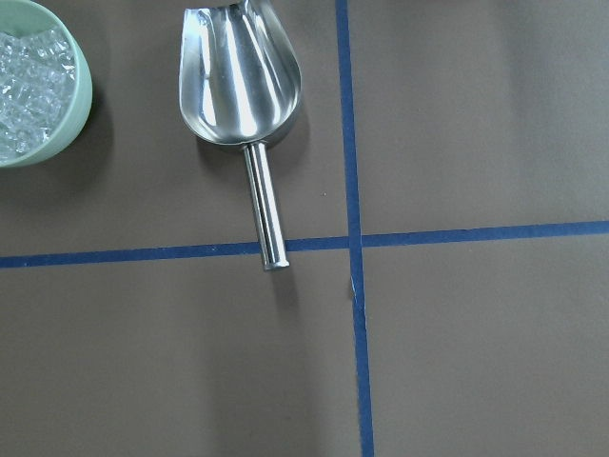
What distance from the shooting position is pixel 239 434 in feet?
1.167

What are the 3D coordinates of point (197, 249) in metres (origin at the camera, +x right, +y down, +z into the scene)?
(-0.091, 0.019, 0.370)

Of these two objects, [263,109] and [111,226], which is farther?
[111,226]

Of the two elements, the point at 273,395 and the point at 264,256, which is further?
the point at 273,395

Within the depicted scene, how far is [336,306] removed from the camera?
0.356m

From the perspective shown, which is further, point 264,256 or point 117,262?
point 117,262

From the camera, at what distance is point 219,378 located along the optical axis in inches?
14.19

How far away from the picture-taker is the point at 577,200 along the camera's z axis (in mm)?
344

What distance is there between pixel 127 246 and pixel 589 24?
0.423 meters

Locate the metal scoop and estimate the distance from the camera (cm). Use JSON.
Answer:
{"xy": [243, 94], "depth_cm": 34.8}

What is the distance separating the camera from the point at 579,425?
1.090 ft

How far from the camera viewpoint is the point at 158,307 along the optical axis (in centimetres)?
37.0

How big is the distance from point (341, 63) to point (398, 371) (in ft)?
0.842

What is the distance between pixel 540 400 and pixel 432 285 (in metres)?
0.118

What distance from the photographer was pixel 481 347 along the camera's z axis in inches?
13.50

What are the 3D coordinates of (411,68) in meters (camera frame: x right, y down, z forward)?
(0.088, -0.132, 0.364)

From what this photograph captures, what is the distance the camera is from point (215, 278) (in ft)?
1.204

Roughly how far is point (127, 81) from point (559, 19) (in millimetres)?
365
